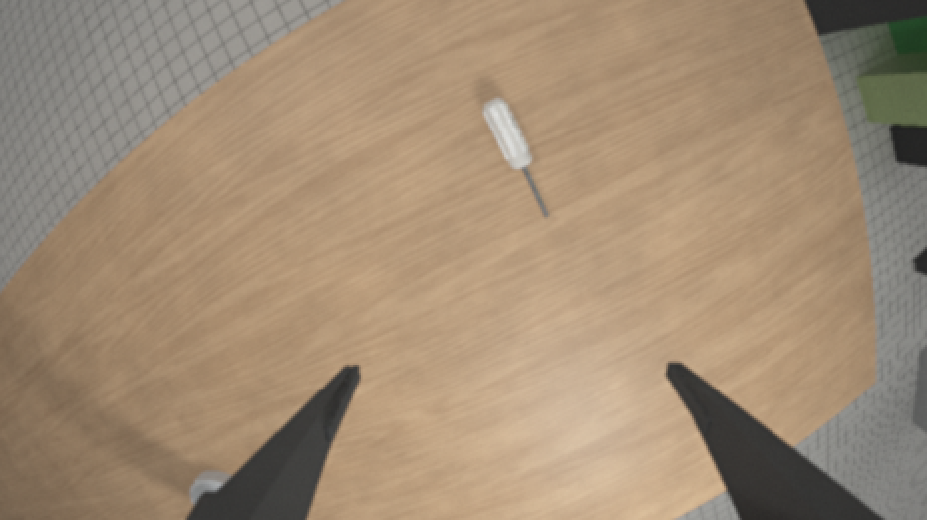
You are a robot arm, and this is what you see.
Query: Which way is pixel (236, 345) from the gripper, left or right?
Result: Left.
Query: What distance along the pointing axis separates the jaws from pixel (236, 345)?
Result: 22.2 cm.
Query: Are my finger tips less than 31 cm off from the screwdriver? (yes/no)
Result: Yes.
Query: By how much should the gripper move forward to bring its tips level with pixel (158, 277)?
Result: 22.0 cm.
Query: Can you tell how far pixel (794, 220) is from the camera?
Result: 37.9 cm.
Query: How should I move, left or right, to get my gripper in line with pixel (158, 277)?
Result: Left.
